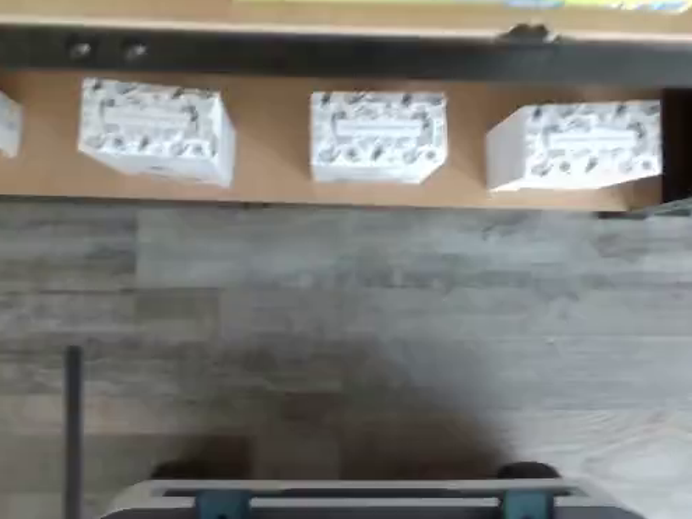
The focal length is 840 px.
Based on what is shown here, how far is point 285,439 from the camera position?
1.005 m

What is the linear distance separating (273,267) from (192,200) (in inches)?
4.96

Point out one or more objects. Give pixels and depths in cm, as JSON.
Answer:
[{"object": "black shelf beam", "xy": [281, 48], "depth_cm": 31.1}]

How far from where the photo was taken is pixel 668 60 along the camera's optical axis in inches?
12.57

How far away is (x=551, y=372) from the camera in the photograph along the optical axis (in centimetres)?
101.4

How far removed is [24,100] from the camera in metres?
0.913

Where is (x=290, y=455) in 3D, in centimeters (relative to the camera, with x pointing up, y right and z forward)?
(-23.3, -6.7, 100.5)

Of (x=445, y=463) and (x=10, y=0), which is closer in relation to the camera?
(x=10, y=0)

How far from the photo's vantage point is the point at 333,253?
1.005 m

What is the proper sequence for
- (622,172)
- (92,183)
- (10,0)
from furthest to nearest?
(92,183), (622,172), (10,0)

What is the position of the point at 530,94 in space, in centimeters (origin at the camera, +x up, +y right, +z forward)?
(18.1, 20.3, 93.4)

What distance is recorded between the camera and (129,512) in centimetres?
67.7

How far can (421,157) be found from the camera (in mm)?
754

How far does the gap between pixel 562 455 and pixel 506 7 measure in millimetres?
822

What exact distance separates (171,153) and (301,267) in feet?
0.977

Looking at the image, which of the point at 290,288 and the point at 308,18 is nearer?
the point at 308,18

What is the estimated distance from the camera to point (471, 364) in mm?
1011

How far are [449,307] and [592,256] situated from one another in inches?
7.08
